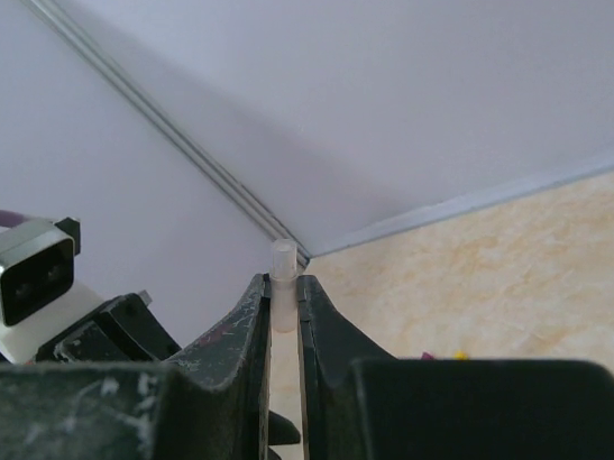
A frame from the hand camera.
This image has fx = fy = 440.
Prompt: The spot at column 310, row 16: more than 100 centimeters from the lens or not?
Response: no

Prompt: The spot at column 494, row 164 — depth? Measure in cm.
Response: 67.9 centimeters

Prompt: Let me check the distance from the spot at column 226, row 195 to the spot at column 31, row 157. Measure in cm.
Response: 38.7 centimeters

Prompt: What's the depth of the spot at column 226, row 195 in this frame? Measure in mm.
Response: 1001 millimeters

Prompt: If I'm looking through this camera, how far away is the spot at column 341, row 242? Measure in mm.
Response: 974 millimeters

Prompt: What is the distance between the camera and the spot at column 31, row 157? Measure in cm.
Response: 77.6 centimeters

